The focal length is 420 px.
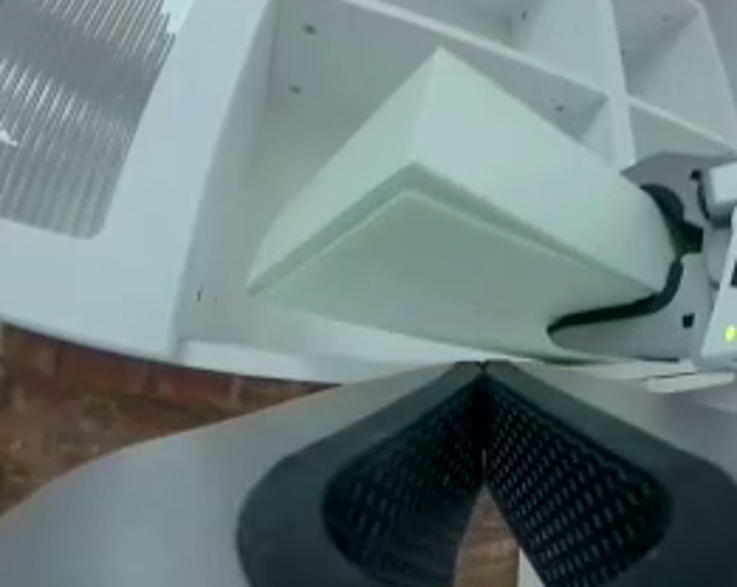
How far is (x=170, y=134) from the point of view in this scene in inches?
10.80

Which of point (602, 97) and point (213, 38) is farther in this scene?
point (602, 97)

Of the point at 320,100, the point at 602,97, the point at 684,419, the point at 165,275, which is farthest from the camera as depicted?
the point at 320,100

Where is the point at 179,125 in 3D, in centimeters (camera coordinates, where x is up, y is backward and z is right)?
(10.6, -27.6, -13.4)

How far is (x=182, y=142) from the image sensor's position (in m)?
0.28

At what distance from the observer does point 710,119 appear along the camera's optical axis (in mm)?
511

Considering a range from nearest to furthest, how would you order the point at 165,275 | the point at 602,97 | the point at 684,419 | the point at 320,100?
the point at 684,419
the point at 165,275
the point at 602,97
the point at 320,100

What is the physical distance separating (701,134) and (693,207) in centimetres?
48.0

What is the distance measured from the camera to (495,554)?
64.5cm

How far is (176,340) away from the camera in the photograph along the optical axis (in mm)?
277

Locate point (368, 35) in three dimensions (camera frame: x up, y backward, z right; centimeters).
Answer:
(25.3, -37.6, -1.0)

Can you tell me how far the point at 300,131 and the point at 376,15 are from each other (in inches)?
9.32

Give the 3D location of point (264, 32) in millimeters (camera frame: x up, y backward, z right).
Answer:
(214, -324, -100)

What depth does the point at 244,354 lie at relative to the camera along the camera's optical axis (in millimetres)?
302

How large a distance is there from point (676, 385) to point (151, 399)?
61.6 centimetres

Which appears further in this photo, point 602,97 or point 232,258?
point 232,258

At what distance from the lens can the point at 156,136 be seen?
272 millimetres

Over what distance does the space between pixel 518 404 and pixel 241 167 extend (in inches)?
16.79

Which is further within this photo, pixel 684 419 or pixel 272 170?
pixel 272 170

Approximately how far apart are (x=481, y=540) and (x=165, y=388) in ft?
1.62

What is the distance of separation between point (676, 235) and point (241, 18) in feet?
1.09

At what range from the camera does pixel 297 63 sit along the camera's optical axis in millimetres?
442

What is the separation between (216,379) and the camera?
58.3 centimetres
